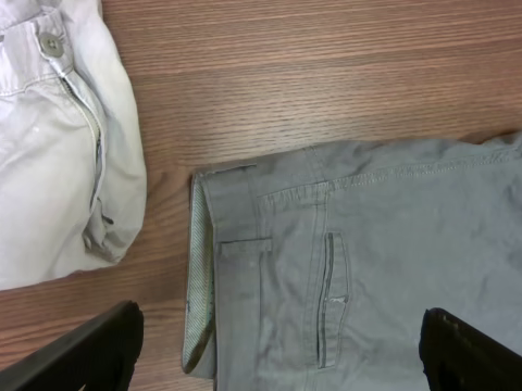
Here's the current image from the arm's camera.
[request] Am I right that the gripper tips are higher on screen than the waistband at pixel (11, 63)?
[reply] No
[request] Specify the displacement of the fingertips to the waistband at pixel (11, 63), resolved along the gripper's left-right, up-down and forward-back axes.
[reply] Left: 20.9 cm / up: 4.6 cm / forward: 21.4 cm
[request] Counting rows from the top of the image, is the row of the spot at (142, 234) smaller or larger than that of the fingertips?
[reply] Smaller
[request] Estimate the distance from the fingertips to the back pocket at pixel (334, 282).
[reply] Approximately 26.9 cm
